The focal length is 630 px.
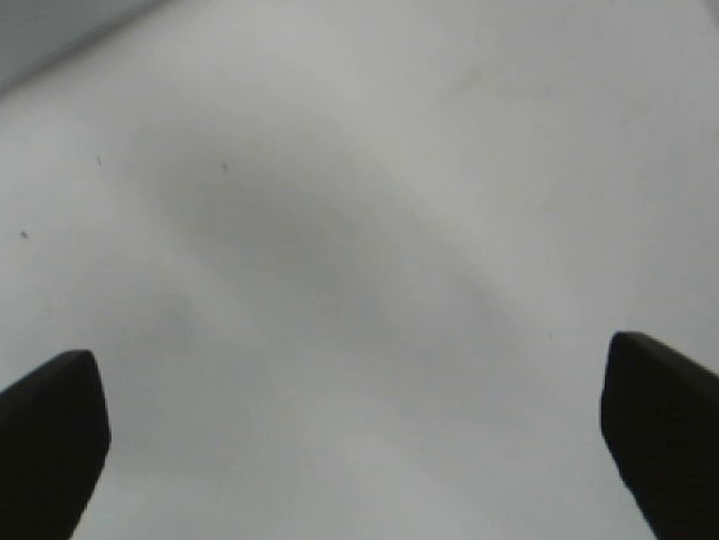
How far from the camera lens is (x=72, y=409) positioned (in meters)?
0.11

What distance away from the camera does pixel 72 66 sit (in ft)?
0.75

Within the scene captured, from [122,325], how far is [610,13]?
0.784 feet

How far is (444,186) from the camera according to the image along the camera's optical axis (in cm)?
24.8

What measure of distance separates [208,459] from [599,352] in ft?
0.50

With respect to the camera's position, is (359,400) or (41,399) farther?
(359,400)

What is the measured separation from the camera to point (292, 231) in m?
0.23

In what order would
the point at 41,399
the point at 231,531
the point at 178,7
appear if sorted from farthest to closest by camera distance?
the point at 178,7 → the point at 231,531 → the point at 41,399

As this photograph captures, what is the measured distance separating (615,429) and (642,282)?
6.09 inches

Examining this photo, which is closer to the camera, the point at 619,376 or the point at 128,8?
the point at 619,376

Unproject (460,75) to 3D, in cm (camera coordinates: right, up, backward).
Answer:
(4.2, 8.0, -25.8)

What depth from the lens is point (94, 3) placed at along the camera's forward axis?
0.22 m

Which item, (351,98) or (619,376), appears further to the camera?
(351,98)

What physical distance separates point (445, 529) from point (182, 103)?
7.13 inches

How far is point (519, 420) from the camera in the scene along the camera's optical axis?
0.785ft

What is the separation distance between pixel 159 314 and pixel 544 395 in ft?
0.47

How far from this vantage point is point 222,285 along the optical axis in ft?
0.74

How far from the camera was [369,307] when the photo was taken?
0.772 feet

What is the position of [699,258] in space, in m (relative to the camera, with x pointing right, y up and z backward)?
(0.140, 0.005, -0.264)

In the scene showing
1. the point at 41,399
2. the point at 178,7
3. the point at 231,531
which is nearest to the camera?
the point at 41,399

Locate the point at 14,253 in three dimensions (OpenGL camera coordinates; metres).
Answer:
(-0.116, 0.006, -0.214)

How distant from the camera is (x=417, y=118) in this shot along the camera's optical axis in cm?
25.1

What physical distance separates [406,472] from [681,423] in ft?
0.47
